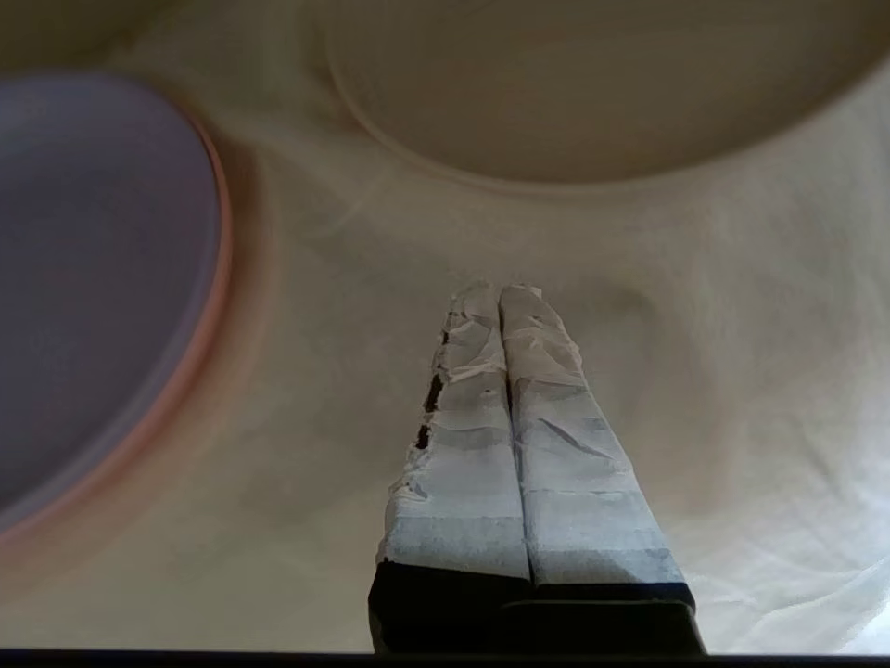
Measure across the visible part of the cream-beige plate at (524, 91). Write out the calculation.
True size ≈ 18.1 cm
Endpoints: (341, 91), (843, 91)
Size in the image = 843 - 341 = 502 px
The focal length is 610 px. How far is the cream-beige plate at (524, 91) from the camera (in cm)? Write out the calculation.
Distance = focal length × true size / size in the image = 610 × 18.1 / 502 = 22.0 cm
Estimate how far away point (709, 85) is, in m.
0.21
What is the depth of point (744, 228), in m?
0.20
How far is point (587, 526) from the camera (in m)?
0.08
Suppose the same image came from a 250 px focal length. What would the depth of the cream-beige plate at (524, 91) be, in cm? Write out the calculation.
Distance = focal length × true size / size in the image = 250 × 18.1 / 502 = 9.0 cm
